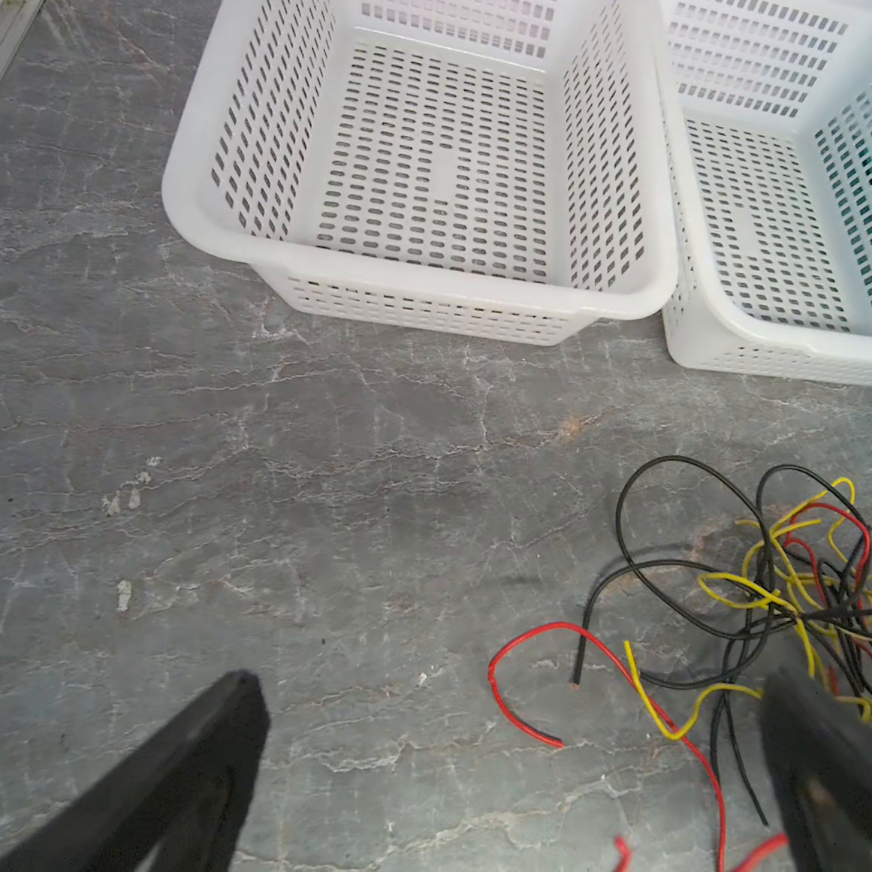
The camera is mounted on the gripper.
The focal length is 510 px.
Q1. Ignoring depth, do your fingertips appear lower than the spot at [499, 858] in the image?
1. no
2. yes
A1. 1

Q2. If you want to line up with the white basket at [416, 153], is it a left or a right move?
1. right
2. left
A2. 2

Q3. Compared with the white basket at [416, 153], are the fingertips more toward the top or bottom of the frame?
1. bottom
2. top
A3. 1

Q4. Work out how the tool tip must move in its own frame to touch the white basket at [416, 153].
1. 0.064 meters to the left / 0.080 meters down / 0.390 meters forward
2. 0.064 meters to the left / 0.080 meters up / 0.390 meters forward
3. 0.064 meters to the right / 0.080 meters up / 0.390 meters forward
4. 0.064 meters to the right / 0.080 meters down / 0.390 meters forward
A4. 2

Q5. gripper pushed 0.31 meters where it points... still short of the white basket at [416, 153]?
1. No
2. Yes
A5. 2

